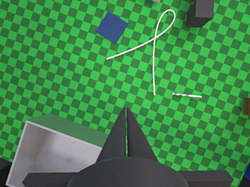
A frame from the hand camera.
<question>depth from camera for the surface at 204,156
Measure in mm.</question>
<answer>around 352 mm</answer>
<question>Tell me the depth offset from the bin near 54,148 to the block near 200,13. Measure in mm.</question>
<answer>around -70 mm</answer>
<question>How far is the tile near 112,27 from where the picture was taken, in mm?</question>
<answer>around 342 mm</answer>
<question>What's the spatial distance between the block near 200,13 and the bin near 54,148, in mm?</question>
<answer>around 591 mm</answer>
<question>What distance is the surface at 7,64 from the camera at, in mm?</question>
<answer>around 360 mm</answer>
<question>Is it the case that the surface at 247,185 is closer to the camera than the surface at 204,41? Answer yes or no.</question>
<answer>no</answer>
